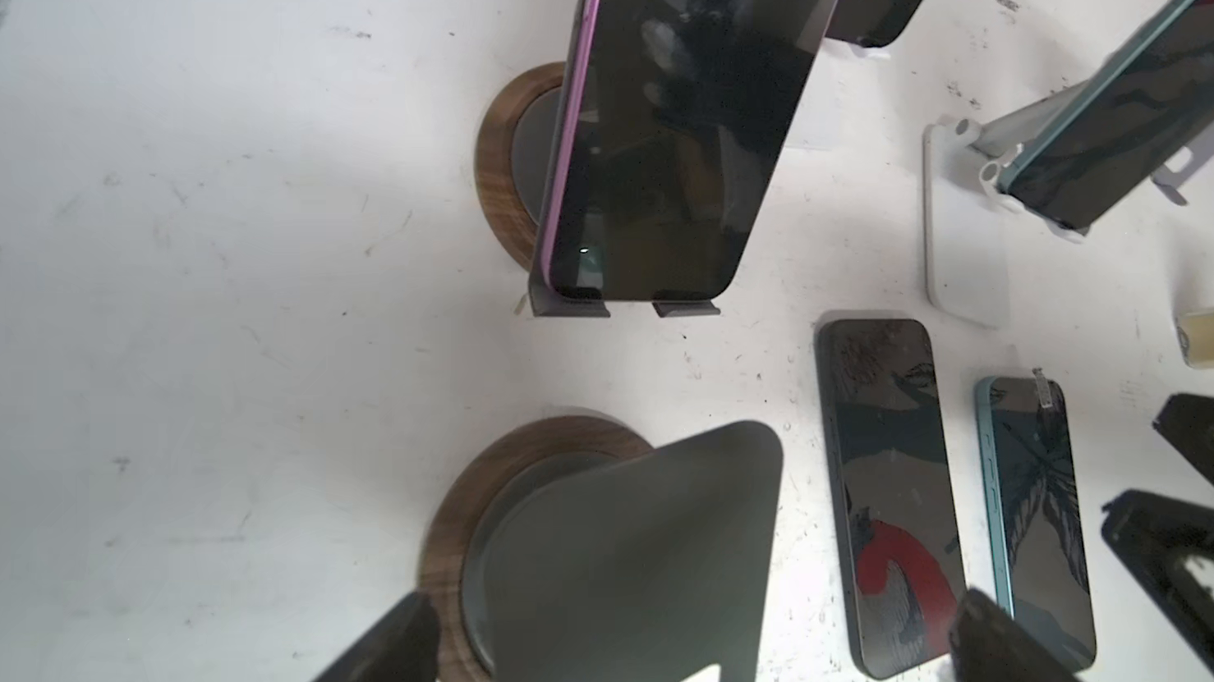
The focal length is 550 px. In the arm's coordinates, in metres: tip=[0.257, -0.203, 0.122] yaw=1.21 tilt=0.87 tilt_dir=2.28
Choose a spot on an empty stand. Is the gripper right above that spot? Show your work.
Empty stand: pixel (630, 585)
Spot straight below the gripper: (634, 586)
Error right in the image ~ -0.001 m
Error up in the image ~ 0.000 m
Image right, in the arm's axes = (cos(yaw), sin(yaw)) = (cos(1.21), sin(1.21)) = (0.353, 0.936)
Image up, in the arm's axes = (-sin(yaw), cos(yaw)) = (-0.936, 0.353)
Move = error right * image right + error up * image up = -0.001 * (0.353, 0.936) + 0.000 * (-0.936, 0.353) = (0.000, -0.001) m
Goal = tip + move = (0.257, -0.203) + (0.000, -0.001) = (0.257, -0.204) m
Length of the move = sqrt(0.000**2 + (-0.001)**2) = 0.001 m
Lined up (within 0.02 m)? 0.001 < 0.02, so yes
